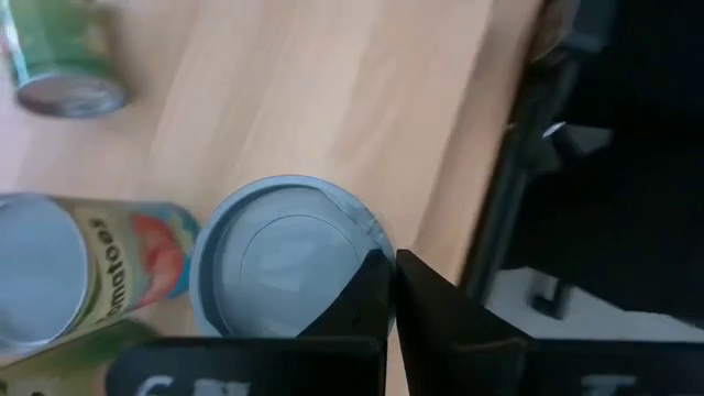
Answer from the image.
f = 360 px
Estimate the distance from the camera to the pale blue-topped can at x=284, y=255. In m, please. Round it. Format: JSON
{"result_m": 0.12}
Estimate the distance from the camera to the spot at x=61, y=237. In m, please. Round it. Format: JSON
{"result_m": 0.15}
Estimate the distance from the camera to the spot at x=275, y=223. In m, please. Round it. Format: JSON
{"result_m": 0.12}
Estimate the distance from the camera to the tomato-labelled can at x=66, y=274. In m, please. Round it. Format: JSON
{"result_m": 0.15}
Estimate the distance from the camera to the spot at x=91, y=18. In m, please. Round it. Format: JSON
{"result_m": 0.26}
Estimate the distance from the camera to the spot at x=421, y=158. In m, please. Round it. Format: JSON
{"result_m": 0.24}
